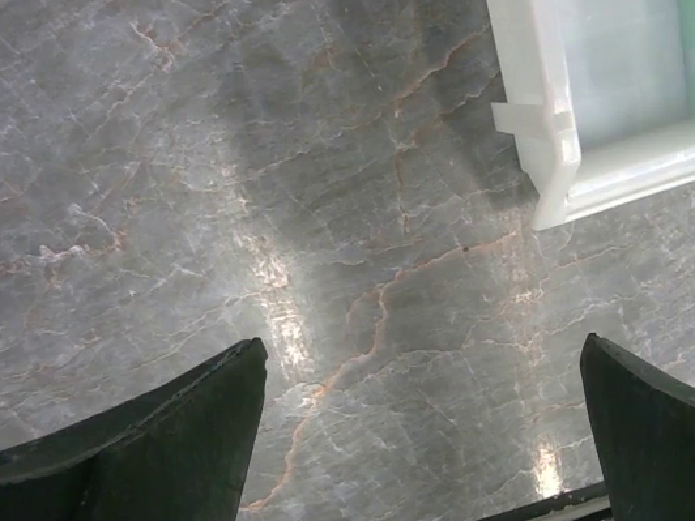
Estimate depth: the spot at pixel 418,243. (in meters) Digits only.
0.30

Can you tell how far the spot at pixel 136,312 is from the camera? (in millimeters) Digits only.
299

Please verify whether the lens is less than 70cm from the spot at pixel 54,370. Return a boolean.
True

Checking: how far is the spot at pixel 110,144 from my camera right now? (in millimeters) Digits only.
277

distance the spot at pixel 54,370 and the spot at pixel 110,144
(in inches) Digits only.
5

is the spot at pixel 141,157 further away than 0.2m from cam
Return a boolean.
True

